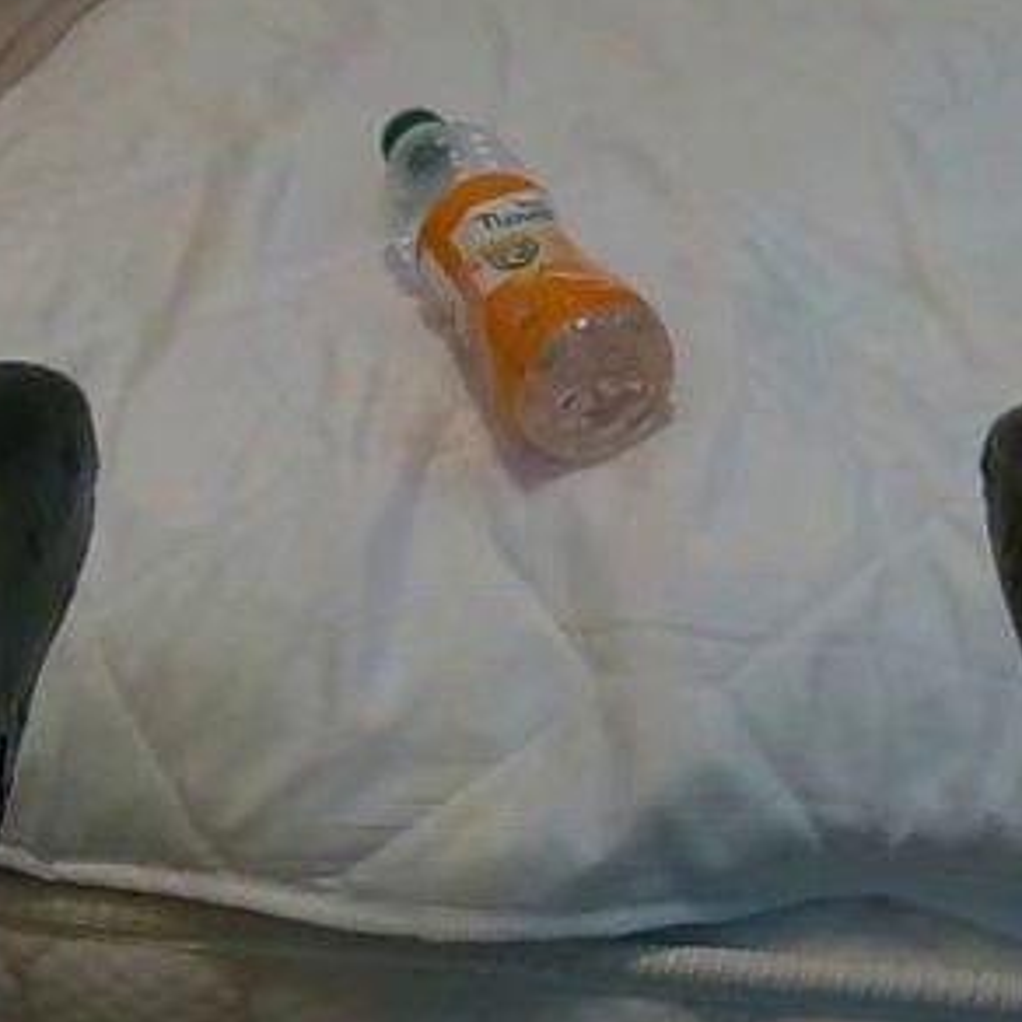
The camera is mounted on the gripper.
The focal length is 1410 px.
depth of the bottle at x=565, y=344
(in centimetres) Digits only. 44.1
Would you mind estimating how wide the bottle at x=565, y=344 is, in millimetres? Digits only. 51
